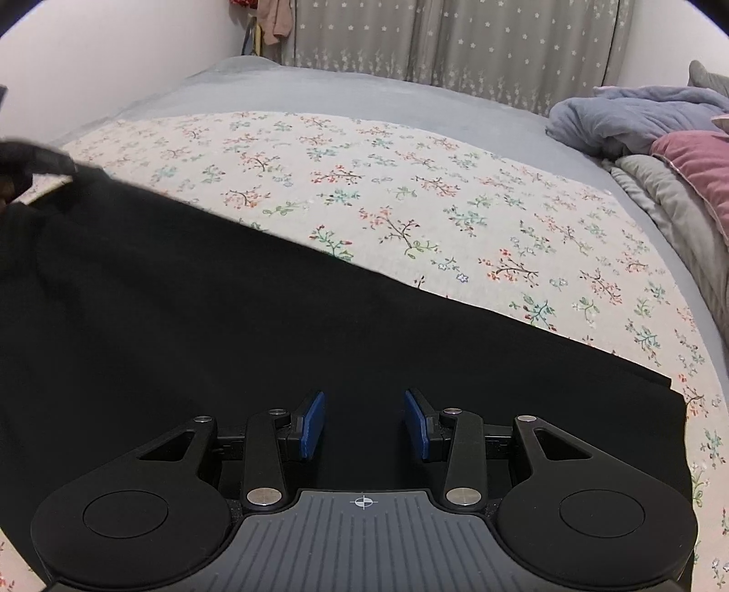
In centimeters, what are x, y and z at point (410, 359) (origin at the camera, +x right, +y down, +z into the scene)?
(2.3, 2.3, 18.4)

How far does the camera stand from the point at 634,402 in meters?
0.174

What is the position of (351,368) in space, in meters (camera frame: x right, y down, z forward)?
(-0.008, 0.026, 0.176)

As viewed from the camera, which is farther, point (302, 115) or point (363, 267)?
point (302, 115)

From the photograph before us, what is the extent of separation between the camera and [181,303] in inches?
7.56

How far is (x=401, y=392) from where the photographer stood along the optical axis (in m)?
0.170

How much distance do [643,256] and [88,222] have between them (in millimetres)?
629

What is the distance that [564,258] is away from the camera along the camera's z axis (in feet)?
0.951

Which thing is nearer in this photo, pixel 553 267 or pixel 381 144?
pixel 553 267

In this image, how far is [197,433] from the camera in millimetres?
79

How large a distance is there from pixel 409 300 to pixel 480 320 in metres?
0.047

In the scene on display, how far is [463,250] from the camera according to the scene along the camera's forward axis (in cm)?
26.9

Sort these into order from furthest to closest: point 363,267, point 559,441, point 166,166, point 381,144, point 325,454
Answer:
1. point 381,144
2. point 166,166
3. point 363,267
4. point 325,454
5. point 559,441

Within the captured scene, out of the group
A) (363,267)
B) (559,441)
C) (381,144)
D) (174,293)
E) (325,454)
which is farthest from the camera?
(381,144)

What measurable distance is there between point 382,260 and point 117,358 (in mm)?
190

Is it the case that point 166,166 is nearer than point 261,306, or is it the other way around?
point 261,306

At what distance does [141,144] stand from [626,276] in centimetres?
69.6

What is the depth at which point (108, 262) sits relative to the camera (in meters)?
0.210

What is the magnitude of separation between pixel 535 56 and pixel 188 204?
2170 millimetres

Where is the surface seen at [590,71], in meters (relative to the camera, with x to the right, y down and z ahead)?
(1.343, -1.483, 1.327)

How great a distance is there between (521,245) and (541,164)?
342mm

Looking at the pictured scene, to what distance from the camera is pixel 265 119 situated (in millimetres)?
480

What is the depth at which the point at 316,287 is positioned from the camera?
0.702 feet
